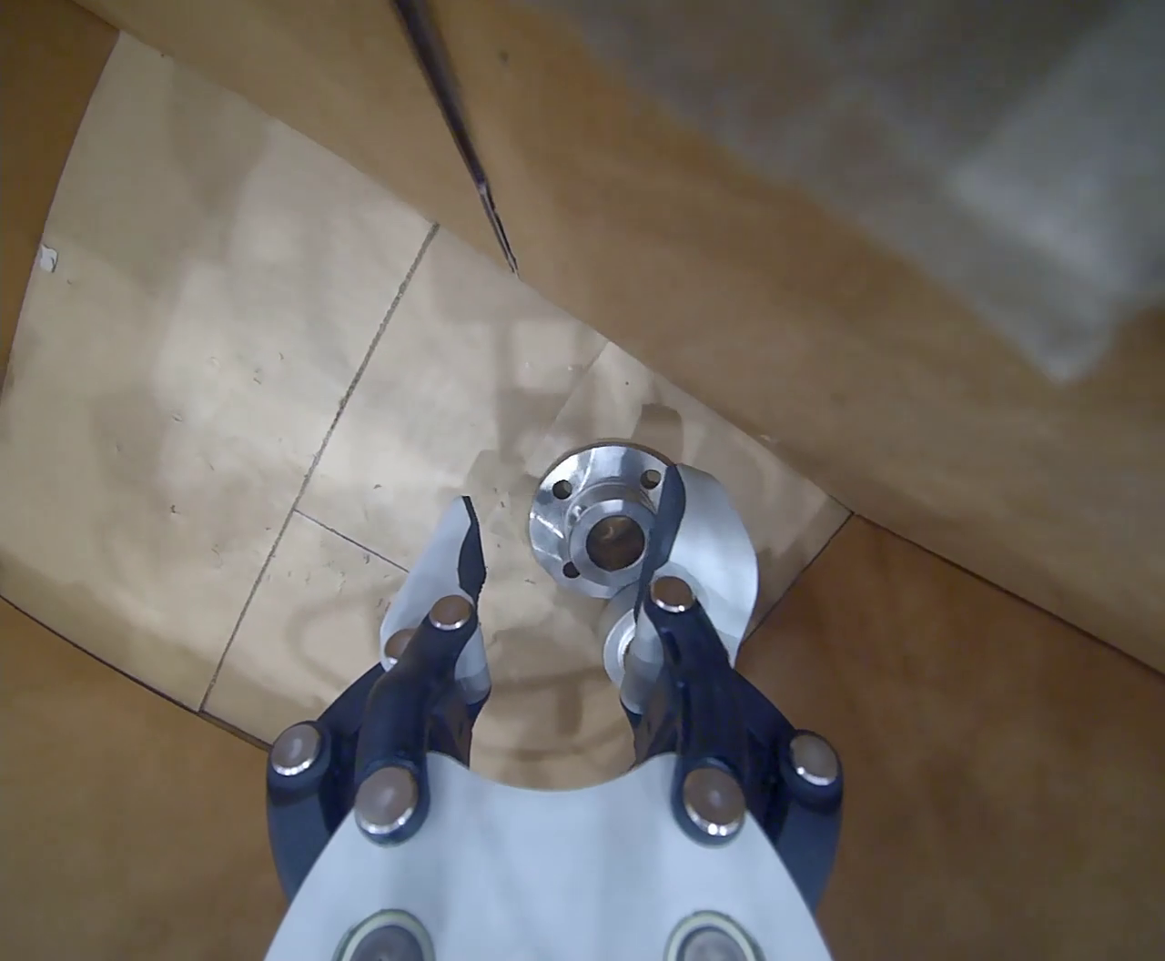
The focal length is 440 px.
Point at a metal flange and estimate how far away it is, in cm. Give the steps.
Pixel: (597, 539)
Edge pixels: (571, 589), (612, 441)
Apparent span = sqrt((612 - 571)**2 + (589 - 441)**2) = 154 px
Actual span ~ 5.7 cm
Distance = focal length * actual span / apparent span = 440 * 5.7 / 154 = 16.3 cm
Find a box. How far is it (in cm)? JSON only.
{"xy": [228, 365], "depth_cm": 14.4}
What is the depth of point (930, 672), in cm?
12.0
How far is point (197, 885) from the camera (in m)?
0.147
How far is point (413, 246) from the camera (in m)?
0.133
